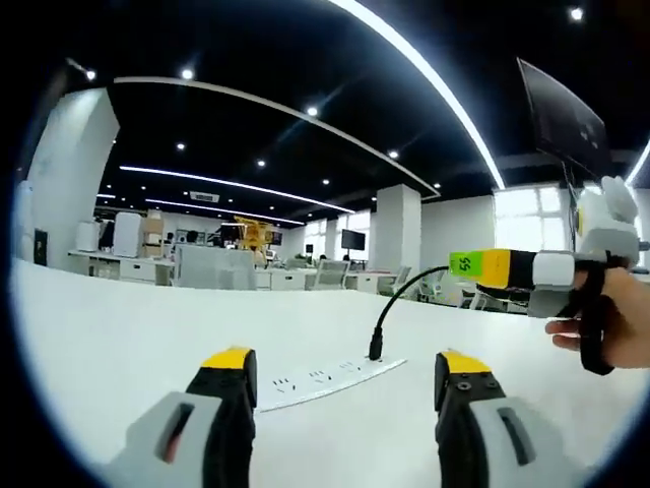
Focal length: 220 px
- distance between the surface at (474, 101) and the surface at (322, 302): 2.904 m.
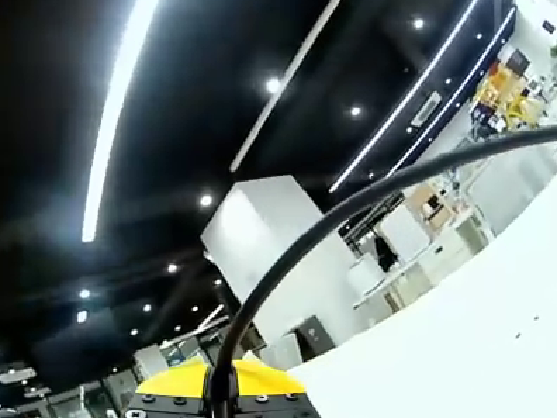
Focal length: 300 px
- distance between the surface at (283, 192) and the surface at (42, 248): 2.998 m.
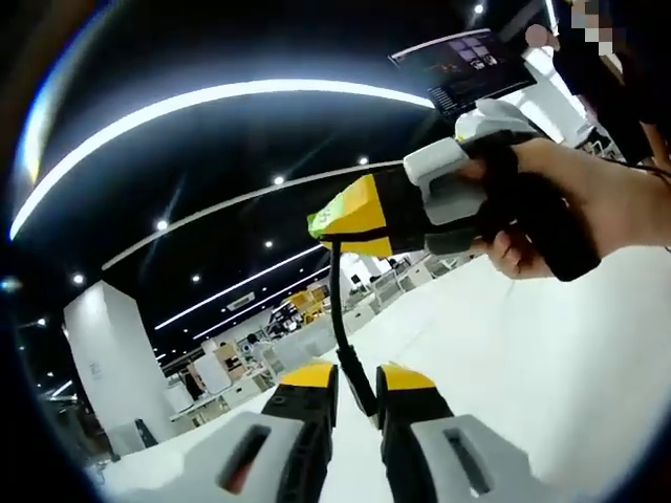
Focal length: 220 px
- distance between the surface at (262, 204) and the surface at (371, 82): 2.547 m.
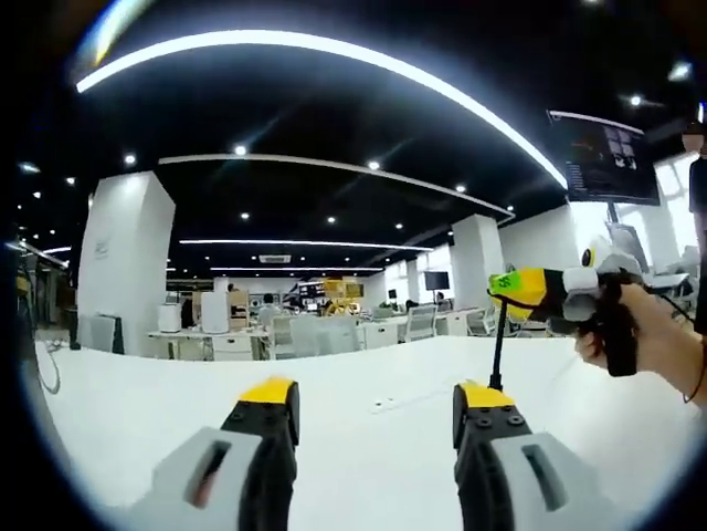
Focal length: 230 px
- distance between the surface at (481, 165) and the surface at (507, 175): 0.634 m.
